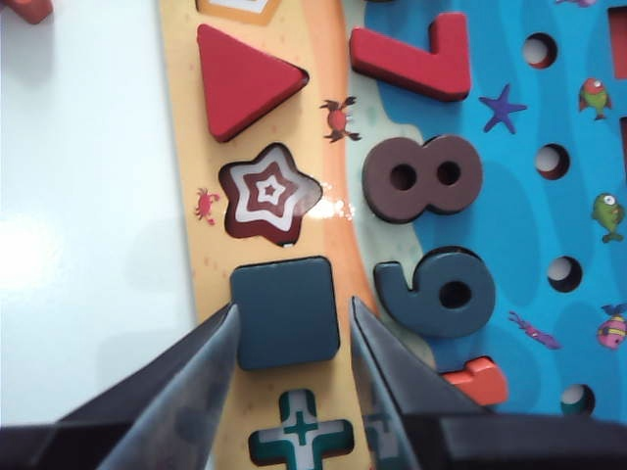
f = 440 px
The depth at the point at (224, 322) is 10.4 cm.
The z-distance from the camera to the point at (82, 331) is 13.4 cm.
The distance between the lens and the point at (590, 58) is 13.7 cm.
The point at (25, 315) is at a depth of 13.0 cm.
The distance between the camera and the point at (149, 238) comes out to 13.8 cm.
